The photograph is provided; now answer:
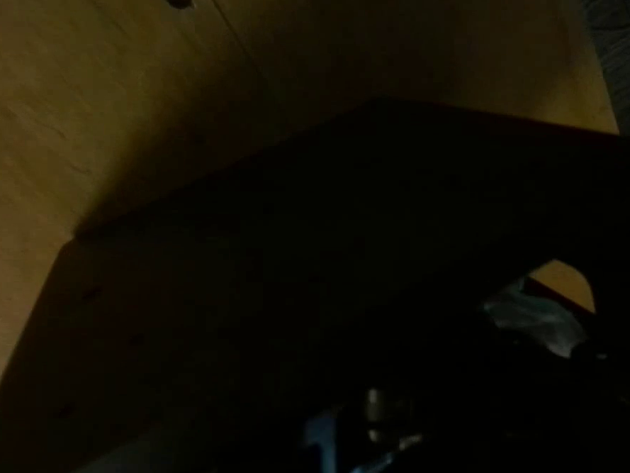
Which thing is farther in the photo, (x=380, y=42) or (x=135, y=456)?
(x=380, y=42)

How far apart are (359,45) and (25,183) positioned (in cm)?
13.3

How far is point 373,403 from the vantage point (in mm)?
119

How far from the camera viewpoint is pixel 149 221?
181 mm

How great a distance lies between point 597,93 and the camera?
0.798 feet

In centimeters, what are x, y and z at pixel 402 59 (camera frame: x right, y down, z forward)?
(3.6, -7.3, 21.3)

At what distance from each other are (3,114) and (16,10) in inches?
1.31

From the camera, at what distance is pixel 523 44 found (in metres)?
0.23

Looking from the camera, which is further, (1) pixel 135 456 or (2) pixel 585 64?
(2) pixel 585 64

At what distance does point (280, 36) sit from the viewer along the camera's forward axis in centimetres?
19.8

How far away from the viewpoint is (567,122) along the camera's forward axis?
0.797 ft

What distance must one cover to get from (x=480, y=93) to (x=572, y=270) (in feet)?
0.38

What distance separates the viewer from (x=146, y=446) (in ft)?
0.28

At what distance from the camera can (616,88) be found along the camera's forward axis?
1279 millimetres

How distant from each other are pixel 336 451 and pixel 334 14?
0.16 m

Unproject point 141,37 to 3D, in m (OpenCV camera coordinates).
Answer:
(-0.060, -0.069, 0.187)

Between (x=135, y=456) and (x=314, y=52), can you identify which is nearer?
(x=135, y=456)
